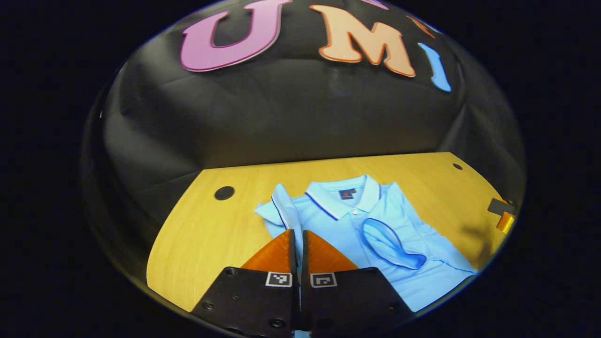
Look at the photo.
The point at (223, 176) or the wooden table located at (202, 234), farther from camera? Probably the point at (223, 176).
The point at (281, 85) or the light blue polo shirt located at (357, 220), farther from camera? Probably the point at (281, 85).
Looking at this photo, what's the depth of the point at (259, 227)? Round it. 23 centimetres, roughly.
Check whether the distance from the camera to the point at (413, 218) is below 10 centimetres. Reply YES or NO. NO
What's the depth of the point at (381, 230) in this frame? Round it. Maybe 19 centimetres.
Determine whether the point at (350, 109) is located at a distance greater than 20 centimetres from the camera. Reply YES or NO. YES
